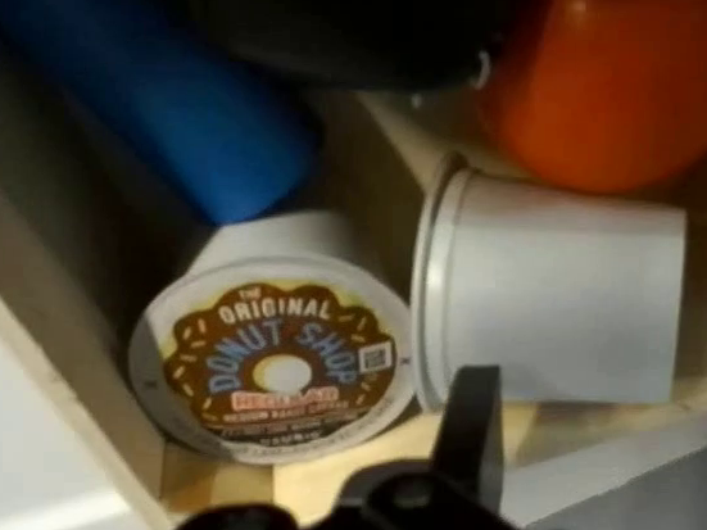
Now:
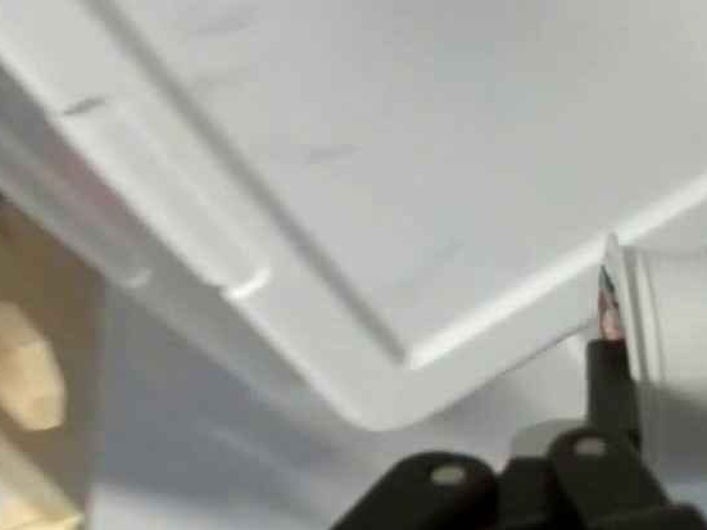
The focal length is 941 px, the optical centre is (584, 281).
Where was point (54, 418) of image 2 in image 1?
out of view
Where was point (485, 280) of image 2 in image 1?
out of view
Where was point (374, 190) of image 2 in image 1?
out of view
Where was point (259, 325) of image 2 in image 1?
out of view
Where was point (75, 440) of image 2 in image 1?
out of view
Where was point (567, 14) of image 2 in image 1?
out of view
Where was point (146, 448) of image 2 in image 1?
out of view
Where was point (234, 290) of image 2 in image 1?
out of view
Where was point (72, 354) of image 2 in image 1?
out of view
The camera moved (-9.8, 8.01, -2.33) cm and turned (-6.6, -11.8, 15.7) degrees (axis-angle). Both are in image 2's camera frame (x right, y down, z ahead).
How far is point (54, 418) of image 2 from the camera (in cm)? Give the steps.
Match in image 1: out of view, so can't triangulate
Estimated depth ≈ 26.7 cm
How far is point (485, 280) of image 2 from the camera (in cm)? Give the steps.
Match in image 1: out of view, so can't triangulate
Estimated depth ≈ 26.7 cm
